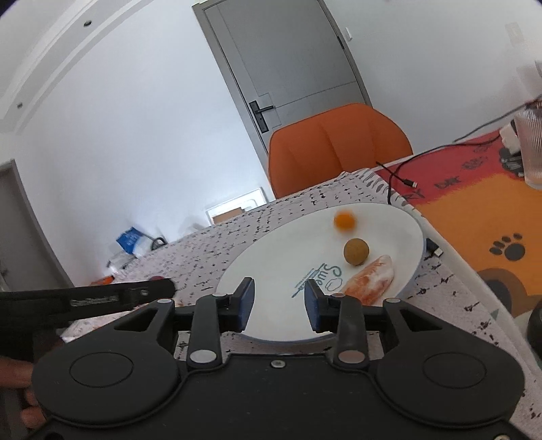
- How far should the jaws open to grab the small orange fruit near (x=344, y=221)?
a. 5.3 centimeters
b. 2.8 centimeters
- b
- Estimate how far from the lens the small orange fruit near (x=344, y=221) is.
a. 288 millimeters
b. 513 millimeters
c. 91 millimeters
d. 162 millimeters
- a
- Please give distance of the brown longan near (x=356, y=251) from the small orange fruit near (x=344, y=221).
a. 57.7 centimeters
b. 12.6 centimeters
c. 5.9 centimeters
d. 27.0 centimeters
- c
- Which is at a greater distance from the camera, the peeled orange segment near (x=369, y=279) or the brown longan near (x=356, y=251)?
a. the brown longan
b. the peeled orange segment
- a
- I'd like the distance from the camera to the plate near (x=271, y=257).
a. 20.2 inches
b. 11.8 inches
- b
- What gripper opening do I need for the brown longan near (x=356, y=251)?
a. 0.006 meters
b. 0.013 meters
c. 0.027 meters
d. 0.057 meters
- c
